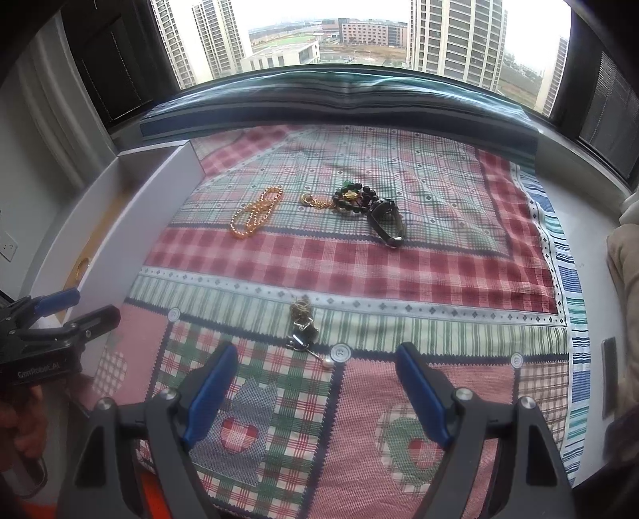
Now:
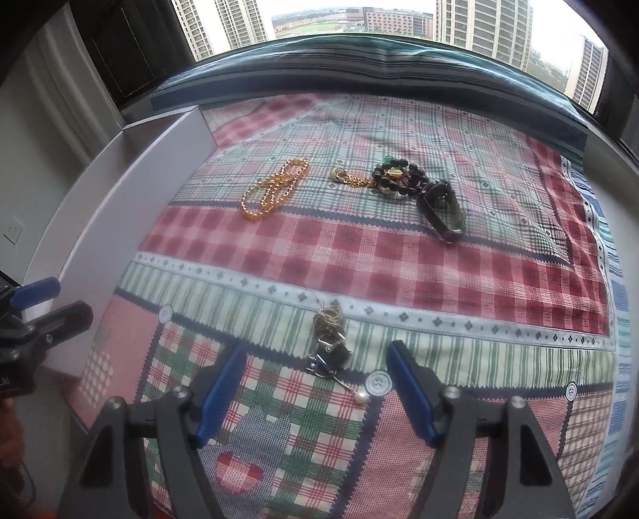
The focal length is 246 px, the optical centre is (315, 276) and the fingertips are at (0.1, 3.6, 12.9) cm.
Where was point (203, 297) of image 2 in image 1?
[205, 299]
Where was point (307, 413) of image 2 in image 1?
[289, 378]
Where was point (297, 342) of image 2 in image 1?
[279, 326]
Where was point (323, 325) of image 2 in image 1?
[296, 312]
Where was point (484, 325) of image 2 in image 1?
[422, 307]
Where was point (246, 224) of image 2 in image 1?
[235, 241]
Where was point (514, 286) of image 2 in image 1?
[450, 277]
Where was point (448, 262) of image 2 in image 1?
[391, 262]
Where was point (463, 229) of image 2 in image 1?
[404, 236]
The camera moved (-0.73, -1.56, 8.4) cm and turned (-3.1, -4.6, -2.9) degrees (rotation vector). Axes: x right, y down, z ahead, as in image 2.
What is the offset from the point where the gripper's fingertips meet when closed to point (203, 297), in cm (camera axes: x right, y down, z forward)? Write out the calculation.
Same point in image 1: (205, 299)
Lens distortion: too large to triangulate
Depth by eye ≈ 25.0 cm
Right of the camera ≈ -12.3 cm
Down from the camera ≈ 2.3 cm
Offset = (right, down, depth) − fingertips = (-12.3, 2.3, 25.0) − (0.1, 3.6, 12.9) = (-12.4, -1.3, 12.1) cm
Between the fingers? no
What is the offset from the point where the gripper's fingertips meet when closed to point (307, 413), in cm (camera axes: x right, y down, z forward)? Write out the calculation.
Same point in image 1: (289, 378)
Lens distortion: too large to triangulate
Depth by eye ≈ 18.6 cm
Right of the camera ≈ -0.6 cm
Down from the camera ≈ 11.6 cm
Offset = (right, down, depth) − fingertips = (-0.6, 11.6, 18.6) − (0.1, 3.6, 12.9) = (-0.7, 8.0, 5.7) cm
Between the fingers? no
